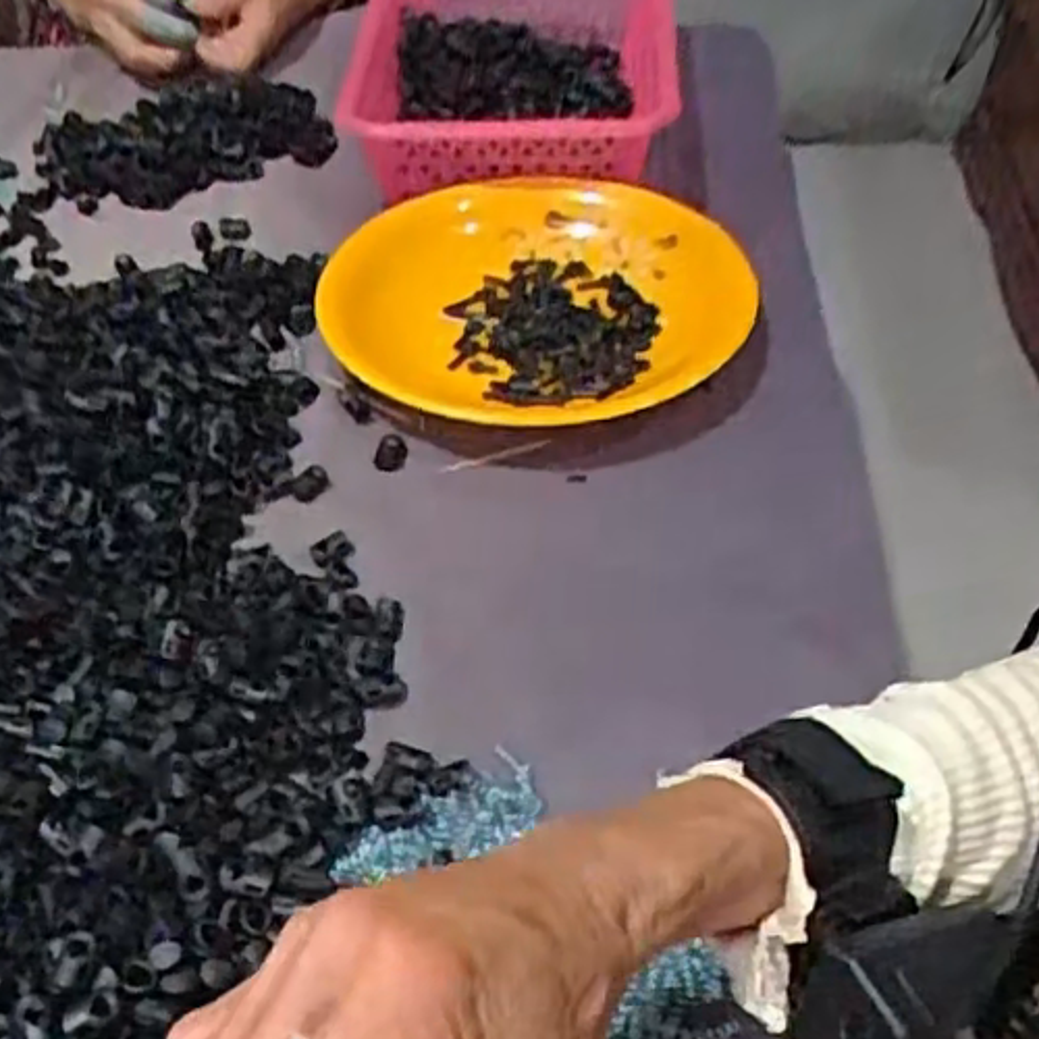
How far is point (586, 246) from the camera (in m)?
0.656
